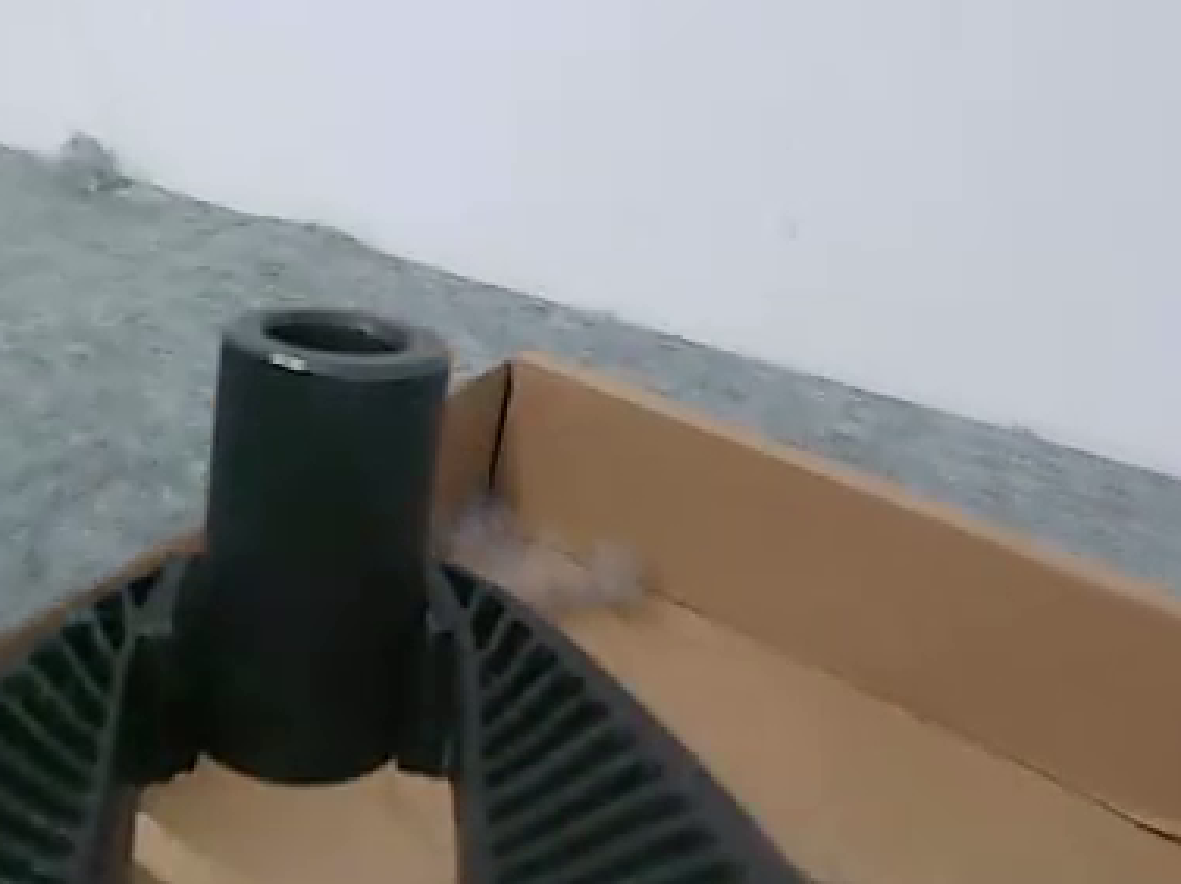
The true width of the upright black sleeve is 0.7 inches.
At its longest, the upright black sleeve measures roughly 1.5 inches.
